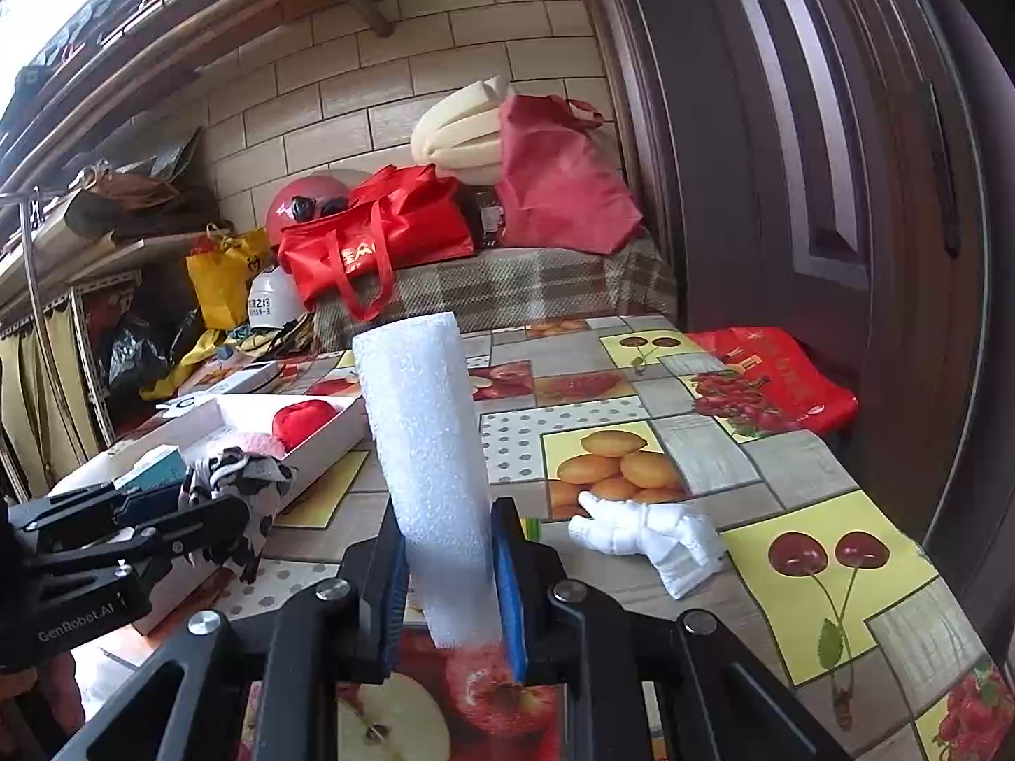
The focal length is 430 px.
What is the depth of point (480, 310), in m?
0.826
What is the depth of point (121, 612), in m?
0.100
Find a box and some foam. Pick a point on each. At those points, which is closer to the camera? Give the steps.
Box: at (189, 432), depth ≈ 47.6 cm
Foam: at (411, 363), depth ≈ 9.0 cm
Comparison: 9.0 < 47.6
Closer: foam
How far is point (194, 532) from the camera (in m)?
0.149
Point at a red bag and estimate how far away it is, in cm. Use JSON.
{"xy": [562, 196], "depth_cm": 70.0}
